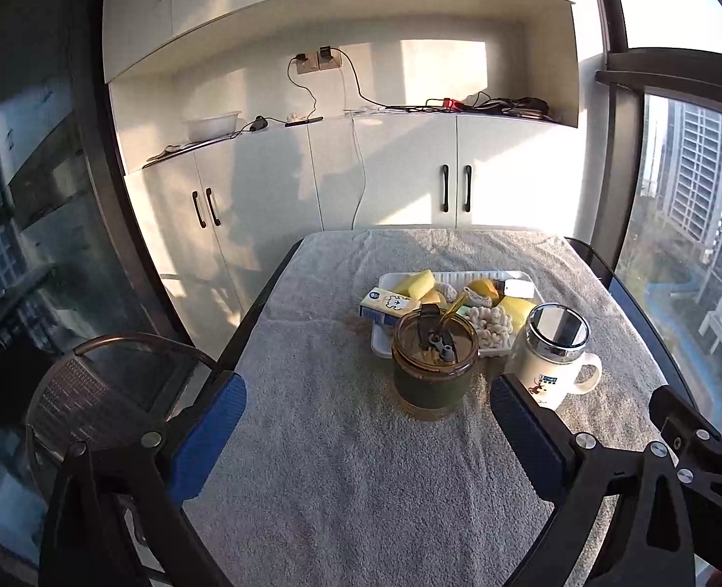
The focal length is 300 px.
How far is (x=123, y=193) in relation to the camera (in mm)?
877

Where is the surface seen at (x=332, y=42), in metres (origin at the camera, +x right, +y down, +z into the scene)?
(-0.109, -0.931, 0.839)

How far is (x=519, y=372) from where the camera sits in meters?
0.288

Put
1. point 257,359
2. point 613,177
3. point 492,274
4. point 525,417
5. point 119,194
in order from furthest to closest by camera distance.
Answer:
point 119,194 > point 613,177 > point 492,274 > point 257,359 > point 525,417

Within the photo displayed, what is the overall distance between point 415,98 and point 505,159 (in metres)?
0.491

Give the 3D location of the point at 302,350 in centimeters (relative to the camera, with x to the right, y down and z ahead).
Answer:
(-8.8, 8.6, 44.8)

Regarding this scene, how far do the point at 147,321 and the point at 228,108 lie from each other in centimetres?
97.7

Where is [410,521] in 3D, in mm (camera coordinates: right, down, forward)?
(47, 224, 234)

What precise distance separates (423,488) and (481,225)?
725mm

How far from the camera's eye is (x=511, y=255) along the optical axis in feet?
2.004

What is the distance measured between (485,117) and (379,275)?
49.1 centimetres

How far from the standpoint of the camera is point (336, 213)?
84.3cm

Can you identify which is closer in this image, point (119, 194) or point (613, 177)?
point (613, 177)

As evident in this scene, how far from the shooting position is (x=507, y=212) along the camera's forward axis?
76.9cm

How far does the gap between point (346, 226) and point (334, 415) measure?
61.8 cm

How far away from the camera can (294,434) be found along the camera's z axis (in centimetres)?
33.1

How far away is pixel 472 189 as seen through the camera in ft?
2.445

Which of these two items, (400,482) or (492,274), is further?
(492,274)

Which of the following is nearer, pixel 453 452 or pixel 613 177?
pixel 453 452

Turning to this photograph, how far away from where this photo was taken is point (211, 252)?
98.1 cm

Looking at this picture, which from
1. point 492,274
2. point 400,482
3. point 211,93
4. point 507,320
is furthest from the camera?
point 211,93

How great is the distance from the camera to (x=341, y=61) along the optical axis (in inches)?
34.97

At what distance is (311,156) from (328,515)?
2.569ft
